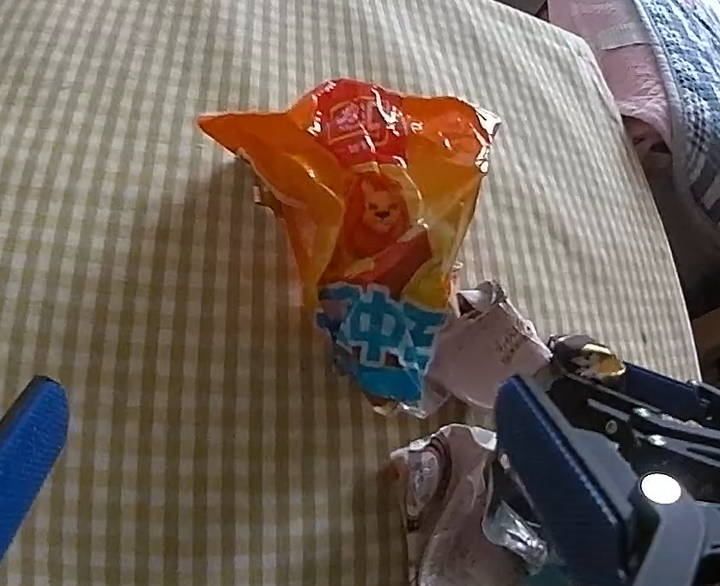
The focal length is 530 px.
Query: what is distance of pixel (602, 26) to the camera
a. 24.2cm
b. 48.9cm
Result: b
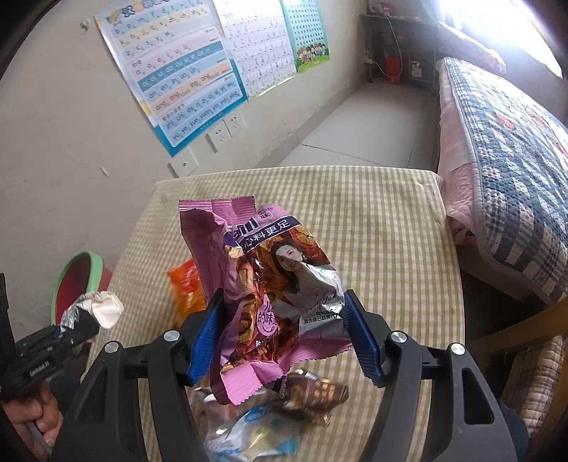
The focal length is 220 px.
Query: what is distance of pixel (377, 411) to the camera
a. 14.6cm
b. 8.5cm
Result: a
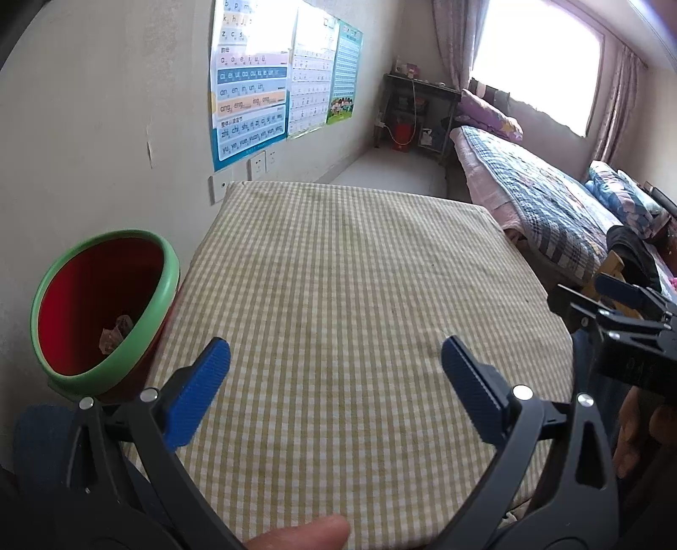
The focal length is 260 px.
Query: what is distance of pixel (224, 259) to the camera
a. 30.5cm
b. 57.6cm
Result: a
